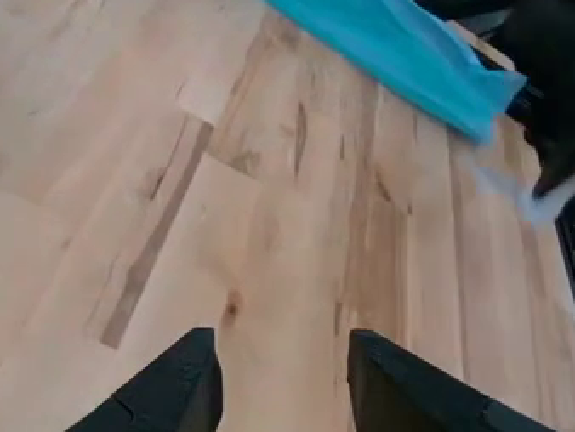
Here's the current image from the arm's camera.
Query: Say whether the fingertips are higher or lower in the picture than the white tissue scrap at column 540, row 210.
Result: lower
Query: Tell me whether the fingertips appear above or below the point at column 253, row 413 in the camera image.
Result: above
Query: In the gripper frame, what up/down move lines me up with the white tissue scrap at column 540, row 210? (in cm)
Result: 4 down
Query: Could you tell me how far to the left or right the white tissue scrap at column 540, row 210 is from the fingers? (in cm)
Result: 21 to the right
